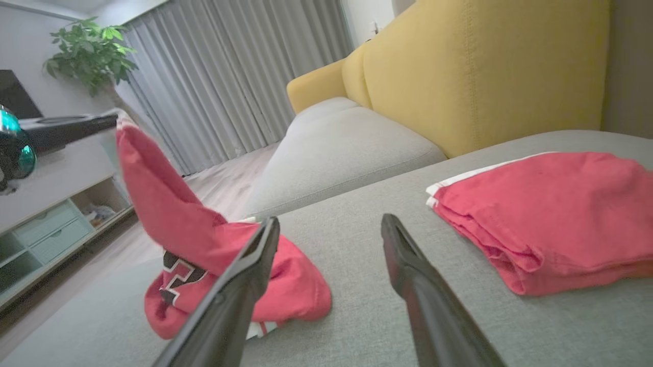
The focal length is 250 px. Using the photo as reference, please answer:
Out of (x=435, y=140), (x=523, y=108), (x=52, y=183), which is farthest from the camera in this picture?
(x=52, y=183)

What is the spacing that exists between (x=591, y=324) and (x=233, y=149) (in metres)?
3.93

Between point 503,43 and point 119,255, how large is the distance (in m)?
2.31

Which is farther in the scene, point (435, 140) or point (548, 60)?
point (435, 140)

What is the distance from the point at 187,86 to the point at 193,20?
0.78m

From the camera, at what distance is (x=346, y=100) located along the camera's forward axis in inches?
79.77

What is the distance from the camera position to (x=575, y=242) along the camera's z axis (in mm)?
174

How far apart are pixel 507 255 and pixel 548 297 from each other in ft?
0.12

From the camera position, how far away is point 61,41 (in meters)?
2.26

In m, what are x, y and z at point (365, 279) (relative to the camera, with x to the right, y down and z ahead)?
(0.037, 0.072, 0.243)

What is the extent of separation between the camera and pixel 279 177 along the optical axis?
2.403ft

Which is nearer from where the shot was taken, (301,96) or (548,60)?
(548,60)

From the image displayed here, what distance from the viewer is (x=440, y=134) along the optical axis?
64.2cm

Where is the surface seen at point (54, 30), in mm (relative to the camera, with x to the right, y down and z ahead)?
(-2753, -1768, 2349)

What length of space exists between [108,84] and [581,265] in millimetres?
3913

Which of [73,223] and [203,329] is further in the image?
[73,223]

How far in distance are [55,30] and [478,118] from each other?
392.4 centimetres

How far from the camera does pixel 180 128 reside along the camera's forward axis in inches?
137.46

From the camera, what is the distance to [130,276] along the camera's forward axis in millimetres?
464

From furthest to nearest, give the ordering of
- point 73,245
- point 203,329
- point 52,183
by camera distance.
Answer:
point 52,183 → point 73,245 → point 203,329

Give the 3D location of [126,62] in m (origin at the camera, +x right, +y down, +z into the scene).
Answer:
(-2.115, -1.502, 2.573)

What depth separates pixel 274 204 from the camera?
2.092 ft

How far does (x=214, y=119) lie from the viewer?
3.47 m
